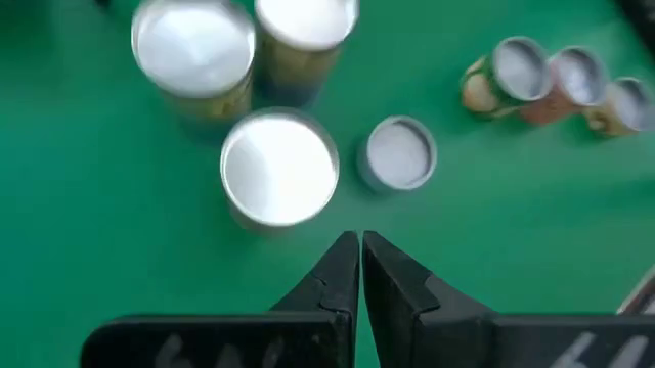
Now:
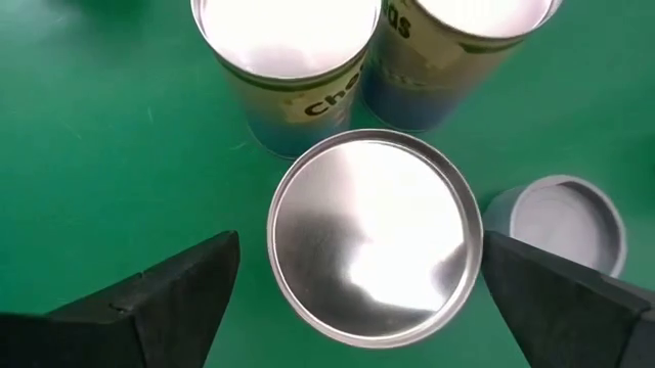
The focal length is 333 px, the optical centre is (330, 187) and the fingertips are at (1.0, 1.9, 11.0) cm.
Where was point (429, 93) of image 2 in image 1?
[300, 83]
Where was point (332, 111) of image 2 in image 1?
[239, 106]
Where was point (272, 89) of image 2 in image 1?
[199, 101]
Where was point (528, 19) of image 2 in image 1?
[340, 31]
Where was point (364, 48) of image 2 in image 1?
[249, 67]
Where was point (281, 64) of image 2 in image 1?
[202, 85]
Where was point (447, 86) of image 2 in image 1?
[309, 77]
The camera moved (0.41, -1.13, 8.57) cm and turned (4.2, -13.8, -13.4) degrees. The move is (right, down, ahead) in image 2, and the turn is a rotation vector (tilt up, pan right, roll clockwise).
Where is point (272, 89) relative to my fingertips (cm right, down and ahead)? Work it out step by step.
Same point in image 1: (199, 101)
Lens distortion: small
Without the rotation = (199, 101) rotated by (-4.2, 13.8, 13.4) degrees = (305, 113)
Parallax in x = 305 - 272 = 33 px
Pixels from centre = 305 - 330 = -25 px
Depth = (focal length * move right - pixels from centre * move ahead) / parallax = (333 * 0.41 - (-25) * 8.57) / 33 = (136.53 - (-214.25)) / 33 = 350.78 / 33 = 10.6 cm
Right of the camera = (x - centre x) * depth / focal length = (272 - 330) * 10.6 / 333 = -1.8 cm
Down from the camera = (y - centre y) * depth / focal length = (89 - 187) * 10.6 / 333 = -3.1 cm
Offset = (right, down, depth) - fingertips = (-1.8, -3.1, 10.6) - (1.0, 1.9, 11.0) = (-2.8, -5.0, -0.4) cm
Between the fingers? no
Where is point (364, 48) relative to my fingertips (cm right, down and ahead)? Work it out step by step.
Same point in image 1: (249, 67)
Lens distortion: small
Without the rotation = (249, 67) rotated by (-4.2, 13.8, 13.4) degrees = (357, 90)
Parallax in y = 90 - 48 = 42 px
Pixels from centre = 90 - 187 = -97 px
Depth = (focal length * move down - pixels from centre * move ahead) / parallax = (333 * (-1.13) - (-97) * 8.57) / 42 = (-376.29 - (-831.29)) / 42 = 455 / 42 = 10.8 cm
Right of the camera = (x - centre x) * depth / focal length = (364 - 330) * 10.8 / 333 = 1.1 cm
Down from the camera = (y - centre y) * depth / focal length = (48 - 187) * 10.8 / 333 = -4.5 cm
Offset = (right, down, depth) - fingertips = (1.1, -4.5, 10.8) - (1.0, 1.9, 11.0) = (0.1, -6.4, -0.2) cm
Between the fingers? no
